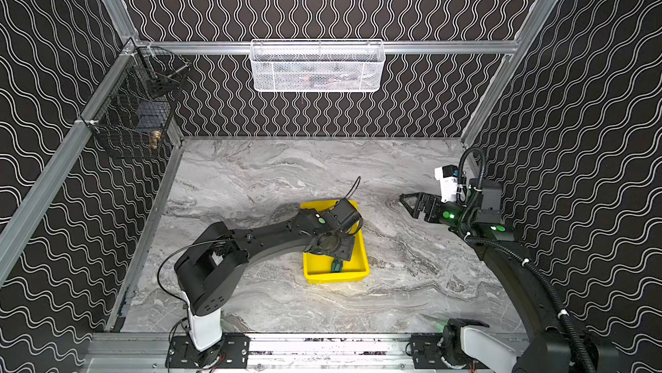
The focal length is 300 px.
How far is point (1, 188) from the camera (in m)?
0.537
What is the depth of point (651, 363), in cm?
57.8
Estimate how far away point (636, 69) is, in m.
0.607
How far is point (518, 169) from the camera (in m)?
0.961
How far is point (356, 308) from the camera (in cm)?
83.4
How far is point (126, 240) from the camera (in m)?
0.929
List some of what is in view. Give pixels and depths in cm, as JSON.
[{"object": "aluminium left frame rail", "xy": [4, 239], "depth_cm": 53.0}, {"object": "aluminium base rail", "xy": [107, 354], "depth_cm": 77.2}, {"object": "aluminium corner frame post", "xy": [509, 64], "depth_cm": 97.6}, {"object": "brass item in wire basket", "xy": [153, 138], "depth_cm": 83.6}, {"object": "aluminium back crossbar", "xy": [141, 46], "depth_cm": 92.9}]
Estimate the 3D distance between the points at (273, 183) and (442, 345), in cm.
68.4
